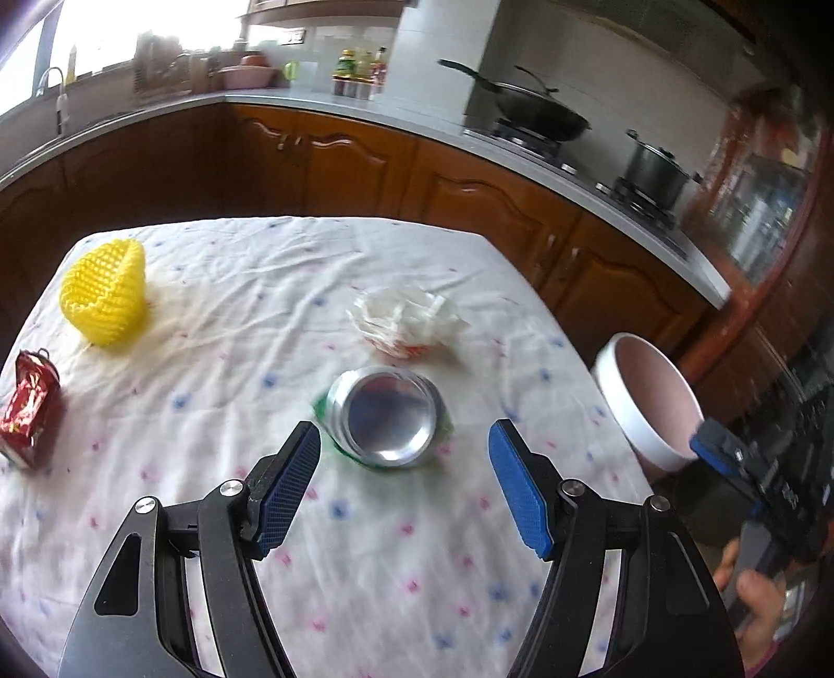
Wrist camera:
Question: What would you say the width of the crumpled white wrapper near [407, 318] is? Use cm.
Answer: 8.0 cm.

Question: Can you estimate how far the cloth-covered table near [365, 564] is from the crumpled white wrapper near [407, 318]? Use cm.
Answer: 17.8 cm.

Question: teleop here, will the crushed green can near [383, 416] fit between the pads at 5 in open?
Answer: Yes.

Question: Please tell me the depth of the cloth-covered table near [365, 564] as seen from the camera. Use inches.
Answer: 6.3 in.

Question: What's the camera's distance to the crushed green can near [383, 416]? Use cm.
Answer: 15.3 cm.

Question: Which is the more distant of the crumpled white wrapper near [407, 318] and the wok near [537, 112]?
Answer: The wok.

